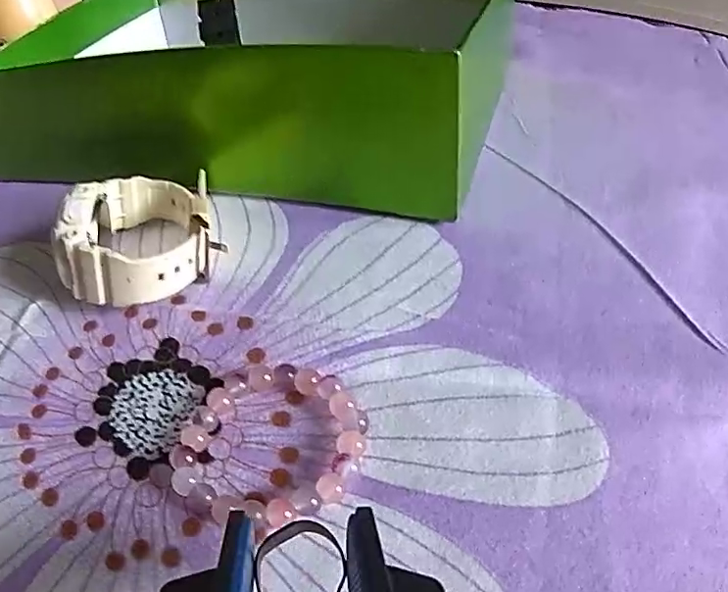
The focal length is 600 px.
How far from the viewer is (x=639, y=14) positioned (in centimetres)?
160.6

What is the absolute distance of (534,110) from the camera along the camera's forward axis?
1.063 feet

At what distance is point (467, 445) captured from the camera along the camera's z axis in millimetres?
168

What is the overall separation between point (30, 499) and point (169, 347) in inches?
2.83

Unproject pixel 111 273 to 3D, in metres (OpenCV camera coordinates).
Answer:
(-0.089, -0.009, 0.201)

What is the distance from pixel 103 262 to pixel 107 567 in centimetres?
10.6

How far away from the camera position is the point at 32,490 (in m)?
0.161

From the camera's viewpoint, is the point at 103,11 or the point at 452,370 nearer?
the point at 452,370

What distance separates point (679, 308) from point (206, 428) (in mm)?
174

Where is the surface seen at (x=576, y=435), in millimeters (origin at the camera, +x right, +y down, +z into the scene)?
(64, 40, 168)

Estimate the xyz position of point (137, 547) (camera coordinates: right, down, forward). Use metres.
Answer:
(-0.062, 0.069, 0.148)

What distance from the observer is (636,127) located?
12.24 inches

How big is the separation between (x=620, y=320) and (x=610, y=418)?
0.044 m

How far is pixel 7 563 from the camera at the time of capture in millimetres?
142

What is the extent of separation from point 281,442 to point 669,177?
0.230 meters

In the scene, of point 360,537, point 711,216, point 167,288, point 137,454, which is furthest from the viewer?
point 711,216

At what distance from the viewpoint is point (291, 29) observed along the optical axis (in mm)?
415

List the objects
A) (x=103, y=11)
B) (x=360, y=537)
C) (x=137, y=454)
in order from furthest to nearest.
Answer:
(x=103, y=11), (x=137, y=454), (x=360, y=537)

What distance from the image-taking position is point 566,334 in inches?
7.81

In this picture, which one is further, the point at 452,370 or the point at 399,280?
the point at 399,280

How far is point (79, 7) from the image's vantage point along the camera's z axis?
349 millimetres

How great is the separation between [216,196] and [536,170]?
151mm

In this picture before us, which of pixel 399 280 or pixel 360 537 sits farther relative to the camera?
pixel 399 280
